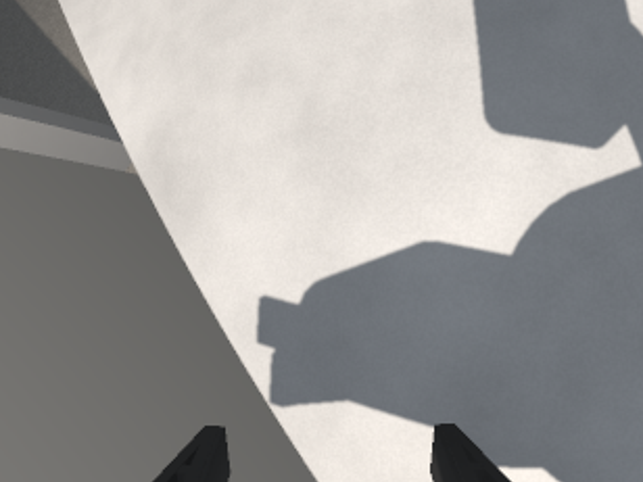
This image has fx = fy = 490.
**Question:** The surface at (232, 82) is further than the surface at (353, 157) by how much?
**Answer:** 2.2 cm

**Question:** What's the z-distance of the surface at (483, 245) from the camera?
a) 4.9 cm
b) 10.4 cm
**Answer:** b

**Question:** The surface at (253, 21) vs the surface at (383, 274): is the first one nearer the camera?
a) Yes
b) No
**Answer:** b

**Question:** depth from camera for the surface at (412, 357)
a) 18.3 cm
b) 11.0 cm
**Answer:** b

